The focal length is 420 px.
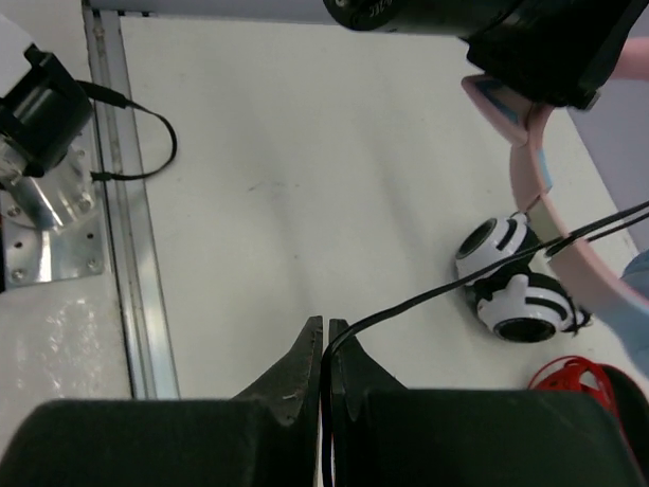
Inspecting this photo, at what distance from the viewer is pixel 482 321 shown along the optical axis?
1.675 ft

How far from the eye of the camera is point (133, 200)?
44.3 cm

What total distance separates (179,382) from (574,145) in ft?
2.269

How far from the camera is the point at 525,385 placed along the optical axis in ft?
1.625

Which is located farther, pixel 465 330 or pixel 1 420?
pixel 465 330

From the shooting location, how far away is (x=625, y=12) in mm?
156

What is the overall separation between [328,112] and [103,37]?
0.291 m

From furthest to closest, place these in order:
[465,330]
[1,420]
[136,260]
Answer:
[465,330]
[136,260]
[1,420]

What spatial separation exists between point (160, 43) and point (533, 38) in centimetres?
49.5

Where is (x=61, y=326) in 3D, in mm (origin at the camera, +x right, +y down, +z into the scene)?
(-240, 76, 378)

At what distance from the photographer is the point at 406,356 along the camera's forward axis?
0.465 metres

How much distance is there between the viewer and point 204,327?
41.6 cm

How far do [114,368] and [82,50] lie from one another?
1.185 ft

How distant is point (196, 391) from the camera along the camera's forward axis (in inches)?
15.48

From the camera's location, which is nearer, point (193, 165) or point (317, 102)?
point (193, 165)

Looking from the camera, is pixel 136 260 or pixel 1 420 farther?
pixel 136 260

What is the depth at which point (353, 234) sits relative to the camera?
503 millimetres

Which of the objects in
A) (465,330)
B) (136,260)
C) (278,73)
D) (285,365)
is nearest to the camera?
(285,365)

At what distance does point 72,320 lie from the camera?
38.2 centimetres

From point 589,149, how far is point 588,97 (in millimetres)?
619

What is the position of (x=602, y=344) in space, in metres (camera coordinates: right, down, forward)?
(0.376, 0.136, 0.551)

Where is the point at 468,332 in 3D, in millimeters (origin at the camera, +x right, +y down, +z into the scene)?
(174, 108, 499)

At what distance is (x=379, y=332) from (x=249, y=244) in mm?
176
